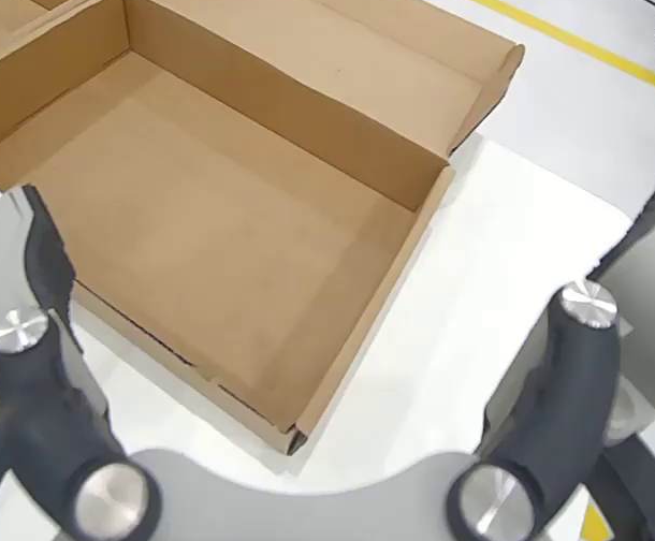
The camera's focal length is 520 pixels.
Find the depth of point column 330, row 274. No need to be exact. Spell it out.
thirty-nine centimetres

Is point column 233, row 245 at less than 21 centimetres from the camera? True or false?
false

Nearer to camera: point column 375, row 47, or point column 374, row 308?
point column 374, row 308

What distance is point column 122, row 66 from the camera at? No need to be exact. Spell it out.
forty-four centimetres

